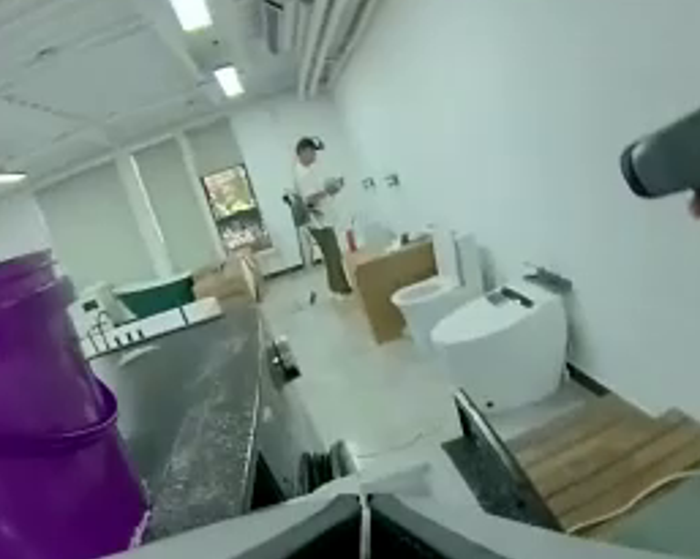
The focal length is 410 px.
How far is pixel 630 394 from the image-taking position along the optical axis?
149.5 cm

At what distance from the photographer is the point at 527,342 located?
5.835ft

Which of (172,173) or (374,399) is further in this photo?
(172,173)

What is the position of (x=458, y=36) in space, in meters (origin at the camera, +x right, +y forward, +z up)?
(0.602, 2.068, 1.358)

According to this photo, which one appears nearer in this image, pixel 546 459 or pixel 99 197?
pixel 546 459

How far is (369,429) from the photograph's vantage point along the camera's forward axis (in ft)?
6.950

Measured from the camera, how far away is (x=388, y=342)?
301.4 centimetres

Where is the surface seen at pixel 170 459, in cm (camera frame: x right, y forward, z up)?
(-13.2, 27.1, -13.1)

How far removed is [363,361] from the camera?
9.373ft

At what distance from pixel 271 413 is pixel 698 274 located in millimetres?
1392

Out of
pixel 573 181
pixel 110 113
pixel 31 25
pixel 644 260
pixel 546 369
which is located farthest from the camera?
pixel 110 113

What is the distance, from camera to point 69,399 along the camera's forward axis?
0.179 meters

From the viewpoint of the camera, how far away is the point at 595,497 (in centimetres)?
106.3

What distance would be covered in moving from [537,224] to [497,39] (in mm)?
929

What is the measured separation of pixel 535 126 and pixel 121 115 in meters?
4.581

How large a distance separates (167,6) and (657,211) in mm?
3104

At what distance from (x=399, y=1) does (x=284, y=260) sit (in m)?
3.116

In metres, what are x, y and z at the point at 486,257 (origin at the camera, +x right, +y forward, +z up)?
(0.896, 2.624, 0.147)

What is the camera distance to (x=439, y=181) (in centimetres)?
300.2

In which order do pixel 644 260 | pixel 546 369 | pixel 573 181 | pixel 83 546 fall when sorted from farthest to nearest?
pixel 546 369, pixel 573 181, pixel 644 260, pixel 83 546

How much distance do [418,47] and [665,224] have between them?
6.848 ft

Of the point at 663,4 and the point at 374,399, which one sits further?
the point at 374,399

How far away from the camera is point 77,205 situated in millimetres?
4461
